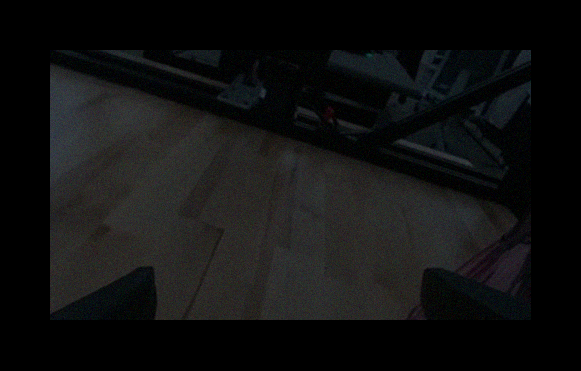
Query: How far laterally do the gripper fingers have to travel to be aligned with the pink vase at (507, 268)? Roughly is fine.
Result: Right by 0.13 m
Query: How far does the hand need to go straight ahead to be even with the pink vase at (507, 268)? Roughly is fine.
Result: 0.10 m
